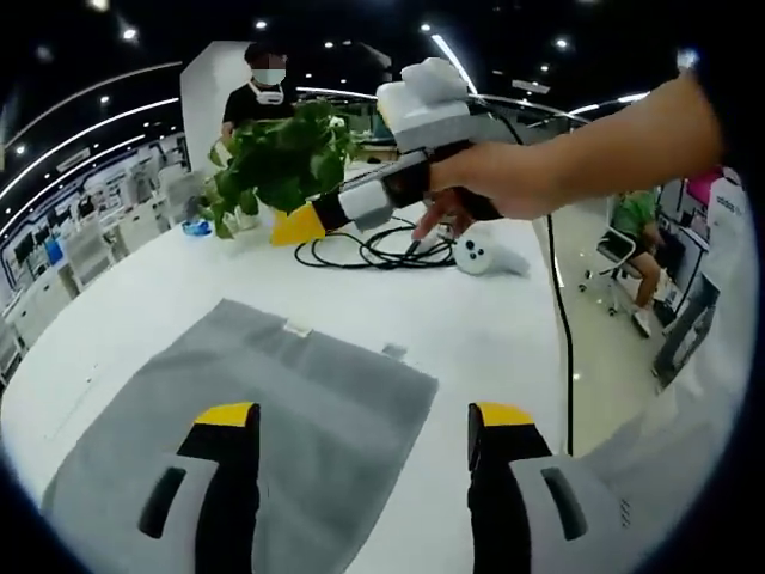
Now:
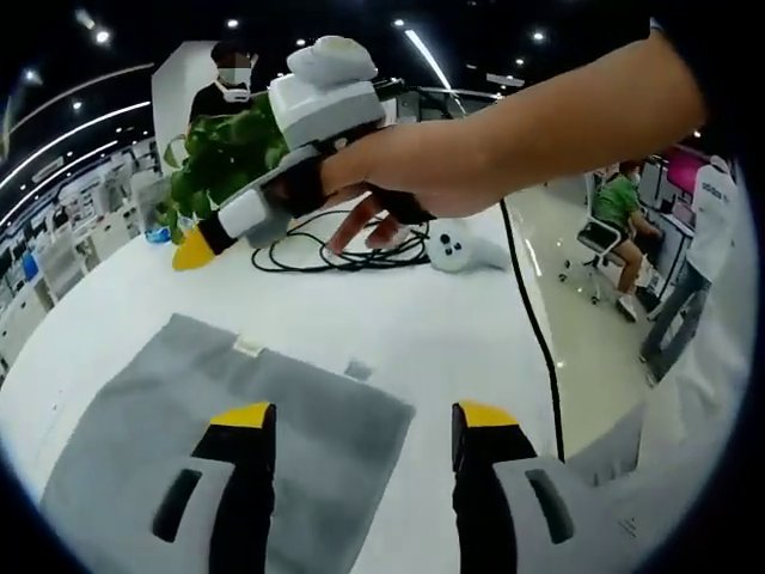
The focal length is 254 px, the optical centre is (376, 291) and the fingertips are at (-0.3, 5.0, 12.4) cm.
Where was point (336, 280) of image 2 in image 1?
[374, 276]
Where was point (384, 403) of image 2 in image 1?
[414, 377]
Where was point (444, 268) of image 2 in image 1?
[468, 271]
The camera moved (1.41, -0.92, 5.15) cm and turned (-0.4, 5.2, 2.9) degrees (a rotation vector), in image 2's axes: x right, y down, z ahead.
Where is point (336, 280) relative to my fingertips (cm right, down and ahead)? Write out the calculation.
Same point in image 1: (374, 276)
Lens distortion: small
Without the rotation = (374, 276) rotated by (0.4, -5.2, -2.9) degrees = (350, 275)
Parallax in x = 350 - 336 = 14 px
Pixels from centre = 350 - 376 = -26 px
Depth = (focal length * move right - pixels from centre * move ahead) / parallax = (254 * 1.41 - (-26) * 5.15) / 14 = (358.14 - (-133.9)) / 14 = 492.04 / 14 = 35.1 cm
Right of the camera = (x - centre x) * depth / focal length = (336 - 376) * 35.1 / 254 = -5.5 cm
Down from the camera = (y - centre y) * depth / focal length = (280 - 291) * 35.1 / 254 = -1.5 cm
Offset = (right, down, depth) - fingertips = (-5.5, -1.5, 35.1) - (-0.3, 5.0, 12.4) = (-5.2, -6.5, 22.7) cm
Between the fingers? no
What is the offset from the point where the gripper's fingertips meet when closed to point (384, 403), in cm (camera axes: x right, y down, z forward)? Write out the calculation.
Same point in image 1: (414, 377)
Lens distortion: too large to triangulate
Depth ≈ 20.1 cm
Right of the camera ≈ 0.7 cm
Down from the camera ≈ 9.6 cm
Offset = (right, down, depth) - fingertips = (0.7, 9.6, 20.1) - (-0.3, 5.0, 12.4) = (1.0, 4.6, 7.7) cm
Between the fingers? no
